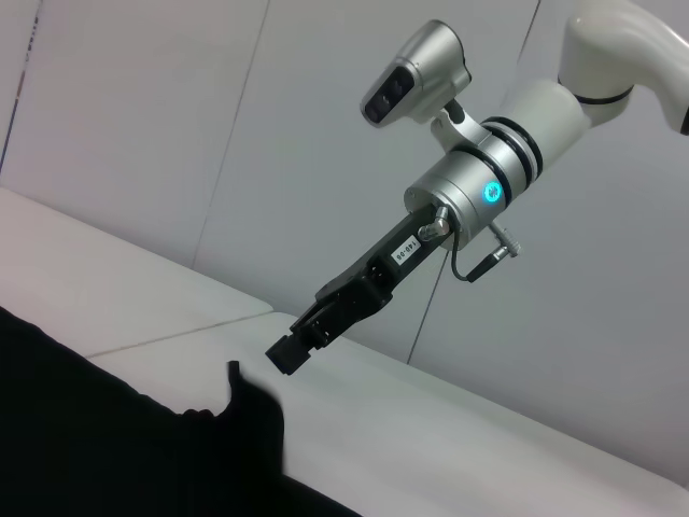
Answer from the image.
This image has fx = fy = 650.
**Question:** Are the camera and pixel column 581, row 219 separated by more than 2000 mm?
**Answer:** nope

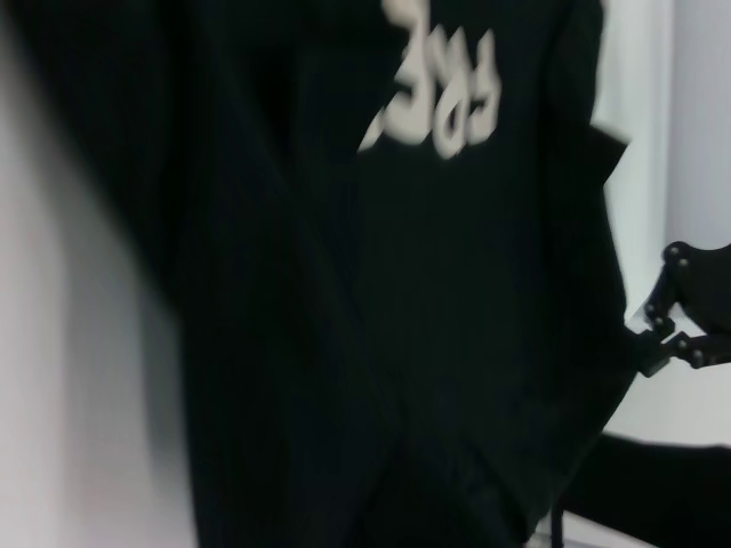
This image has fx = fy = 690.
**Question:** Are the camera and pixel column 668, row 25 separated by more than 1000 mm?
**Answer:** nope

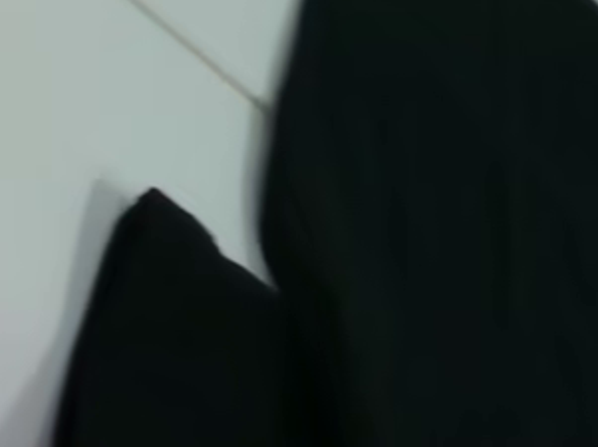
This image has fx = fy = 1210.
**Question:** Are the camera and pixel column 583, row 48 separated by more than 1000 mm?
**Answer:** nope

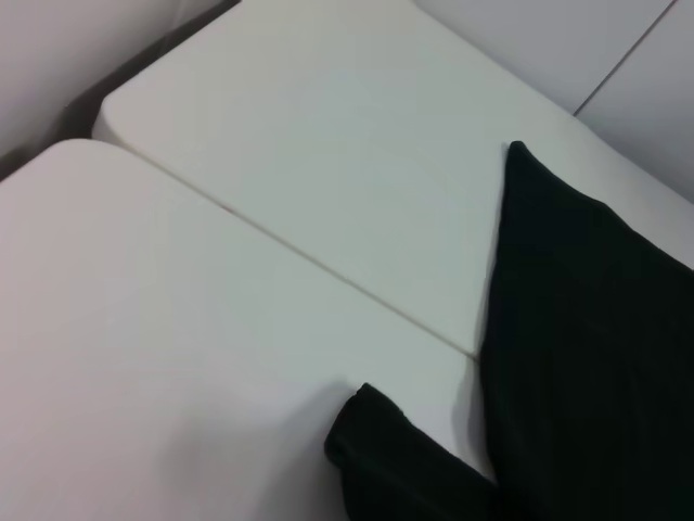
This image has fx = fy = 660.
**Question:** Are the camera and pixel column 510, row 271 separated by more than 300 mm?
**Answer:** yep

